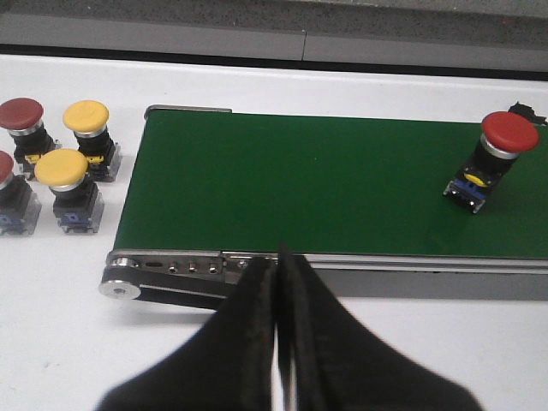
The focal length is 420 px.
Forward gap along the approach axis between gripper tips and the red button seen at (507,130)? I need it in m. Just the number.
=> 0.206
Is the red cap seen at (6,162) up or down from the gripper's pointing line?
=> down
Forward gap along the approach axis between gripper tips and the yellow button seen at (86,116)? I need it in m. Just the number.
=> 0.278
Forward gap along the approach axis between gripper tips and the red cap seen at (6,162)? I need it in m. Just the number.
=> 0.230
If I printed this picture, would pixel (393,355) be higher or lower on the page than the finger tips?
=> lower
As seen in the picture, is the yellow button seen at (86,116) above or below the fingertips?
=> above
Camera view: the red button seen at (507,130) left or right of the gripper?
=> right
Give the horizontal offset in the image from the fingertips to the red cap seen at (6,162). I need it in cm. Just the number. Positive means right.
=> -20.9
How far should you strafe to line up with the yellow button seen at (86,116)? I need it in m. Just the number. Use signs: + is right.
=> -0.161
